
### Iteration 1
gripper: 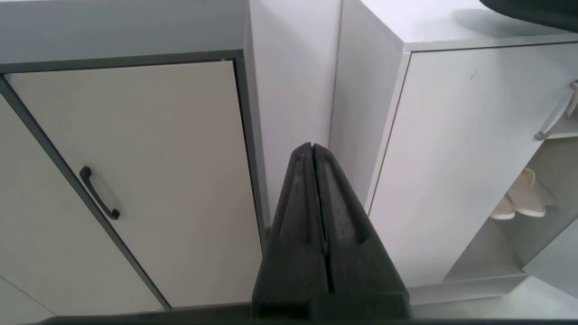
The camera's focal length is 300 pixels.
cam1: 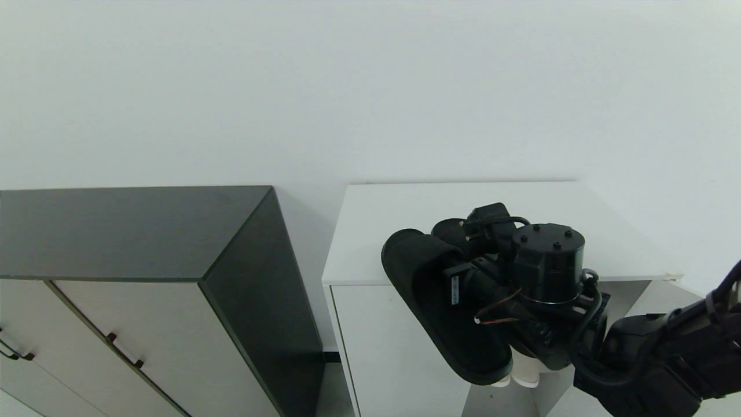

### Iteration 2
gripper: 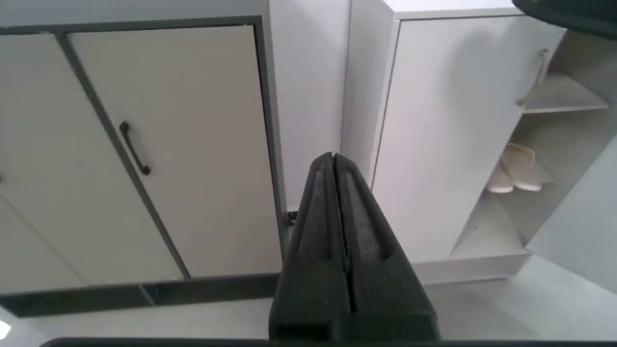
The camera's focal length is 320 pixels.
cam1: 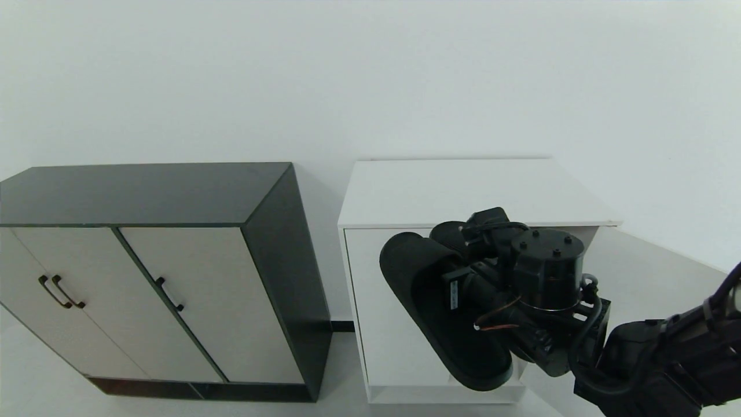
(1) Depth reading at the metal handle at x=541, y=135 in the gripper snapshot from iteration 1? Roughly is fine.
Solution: approximately 41 cm
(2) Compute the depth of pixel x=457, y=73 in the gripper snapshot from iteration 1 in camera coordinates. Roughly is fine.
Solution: approximately 33 cm
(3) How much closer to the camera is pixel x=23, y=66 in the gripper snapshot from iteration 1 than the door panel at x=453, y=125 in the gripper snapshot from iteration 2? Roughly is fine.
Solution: 23 cm
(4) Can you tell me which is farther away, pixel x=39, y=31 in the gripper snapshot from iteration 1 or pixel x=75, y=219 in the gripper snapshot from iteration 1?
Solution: pixel x=75, y=219 in the gripper snapshot from iteration 1
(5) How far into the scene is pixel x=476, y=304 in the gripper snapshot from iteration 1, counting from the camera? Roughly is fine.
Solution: approximately 81 cm
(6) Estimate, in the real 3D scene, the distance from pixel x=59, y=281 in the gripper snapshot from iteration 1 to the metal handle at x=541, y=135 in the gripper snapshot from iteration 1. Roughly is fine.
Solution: approximately 84 cm
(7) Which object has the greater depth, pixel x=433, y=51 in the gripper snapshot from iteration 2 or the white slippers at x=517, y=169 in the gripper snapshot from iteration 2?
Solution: the white slippers at x=517, y=169 in the gripper snapshot from iteration 2
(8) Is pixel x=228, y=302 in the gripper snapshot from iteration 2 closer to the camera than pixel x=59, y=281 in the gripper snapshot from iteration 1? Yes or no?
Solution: no
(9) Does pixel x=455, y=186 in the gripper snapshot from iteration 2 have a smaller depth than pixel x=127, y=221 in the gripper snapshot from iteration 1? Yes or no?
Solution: no
